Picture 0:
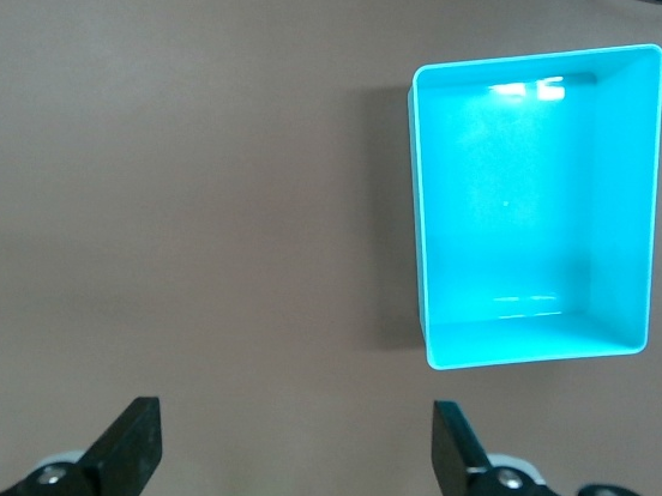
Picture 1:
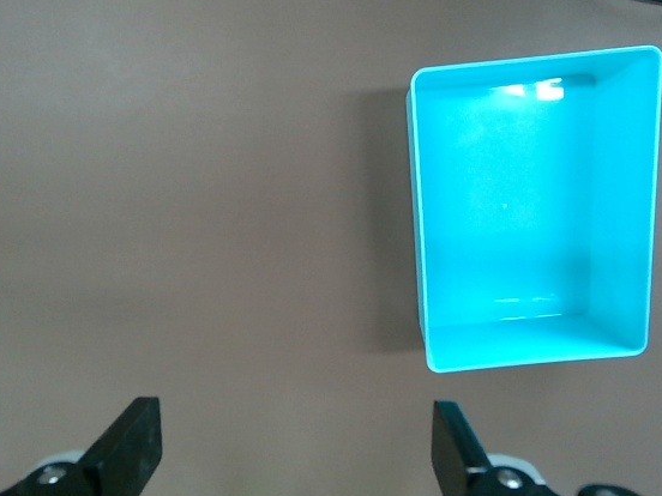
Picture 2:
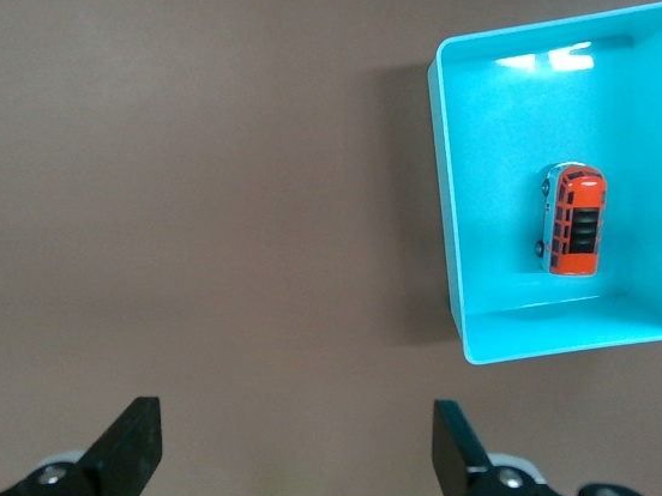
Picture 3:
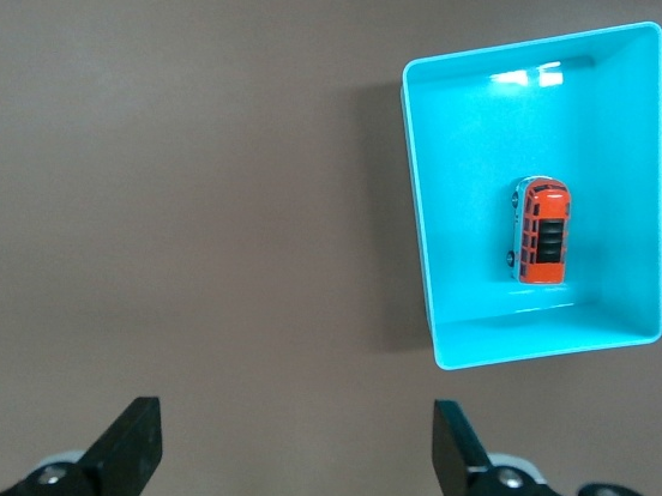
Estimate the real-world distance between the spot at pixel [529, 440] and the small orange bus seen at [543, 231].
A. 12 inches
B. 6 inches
A

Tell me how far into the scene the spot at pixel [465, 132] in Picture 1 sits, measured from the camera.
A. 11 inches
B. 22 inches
B

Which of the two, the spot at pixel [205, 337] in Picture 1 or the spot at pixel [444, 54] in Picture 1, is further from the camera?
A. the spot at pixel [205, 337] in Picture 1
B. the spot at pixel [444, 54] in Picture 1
A

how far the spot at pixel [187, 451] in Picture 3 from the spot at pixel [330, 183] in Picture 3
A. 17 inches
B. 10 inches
A

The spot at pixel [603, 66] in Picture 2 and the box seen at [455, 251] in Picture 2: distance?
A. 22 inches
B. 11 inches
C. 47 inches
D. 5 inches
B

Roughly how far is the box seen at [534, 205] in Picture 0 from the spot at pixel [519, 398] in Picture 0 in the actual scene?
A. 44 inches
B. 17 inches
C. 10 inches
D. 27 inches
C

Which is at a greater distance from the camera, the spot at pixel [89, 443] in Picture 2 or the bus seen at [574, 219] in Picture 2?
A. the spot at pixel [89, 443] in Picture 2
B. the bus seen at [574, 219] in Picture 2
A

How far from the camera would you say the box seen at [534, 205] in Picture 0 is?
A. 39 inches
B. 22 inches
B

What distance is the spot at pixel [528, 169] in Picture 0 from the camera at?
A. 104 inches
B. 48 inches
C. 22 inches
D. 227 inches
C

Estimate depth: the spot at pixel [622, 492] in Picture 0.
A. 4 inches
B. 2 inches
A

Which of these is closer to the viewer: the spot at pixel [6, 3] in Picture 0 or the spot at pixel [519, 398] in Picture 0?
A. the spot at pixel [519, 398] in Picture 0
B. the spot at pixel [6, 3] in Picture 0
B

